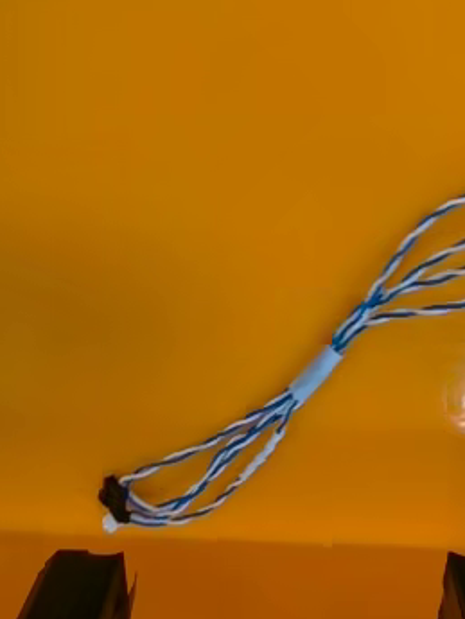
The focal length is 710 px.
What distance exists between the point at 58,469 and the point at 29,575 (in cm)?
3.6

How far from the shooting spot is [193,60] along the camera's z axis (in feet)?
0.529

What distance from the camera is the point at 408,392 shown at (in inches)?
8.03

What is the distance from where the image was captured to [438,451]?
0.214 meters

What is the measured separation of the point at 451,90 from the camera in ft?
0.521

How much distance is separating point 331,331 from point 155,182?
0.205ft

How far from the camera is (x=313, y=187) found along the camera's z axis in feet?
0.572

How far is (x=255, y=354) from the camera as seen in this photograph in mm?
202

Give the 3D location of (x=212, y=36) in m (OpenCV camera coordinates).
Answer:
(-0.005, -0.063, 0.158)

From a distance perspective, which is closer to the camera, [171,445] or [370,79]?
[370,79]

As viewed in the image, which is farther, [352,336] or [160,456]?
[160,456]

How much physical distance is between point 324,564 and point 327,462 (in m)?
0.039

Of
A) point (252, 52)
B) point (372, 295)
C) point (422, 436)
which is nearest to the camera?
point (252, 52)

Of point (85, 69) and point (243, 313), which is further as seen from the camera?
point (243, 313)

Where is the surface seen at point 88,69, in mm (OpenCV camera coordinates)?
(-34, -57, 165)

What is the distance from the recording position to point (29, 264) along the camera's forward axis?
0.194 meters

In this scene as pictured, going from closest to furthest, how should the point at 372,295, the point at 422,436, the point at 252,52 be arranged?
the point at 252,52 < the point at 372,295 < the point at 422,436

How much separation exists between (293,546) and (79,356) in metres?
0.095

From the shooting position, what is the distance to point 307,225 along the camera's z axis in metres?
0.180

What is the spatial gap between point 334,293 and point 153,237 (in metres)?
0.050

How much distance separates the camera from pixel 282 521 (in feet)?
0.770

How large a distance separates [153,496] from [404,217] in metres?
0.119

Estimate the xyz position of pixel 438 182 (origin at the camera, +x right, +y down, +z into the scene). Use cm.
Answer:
(5.1, -3.2, 17.1)
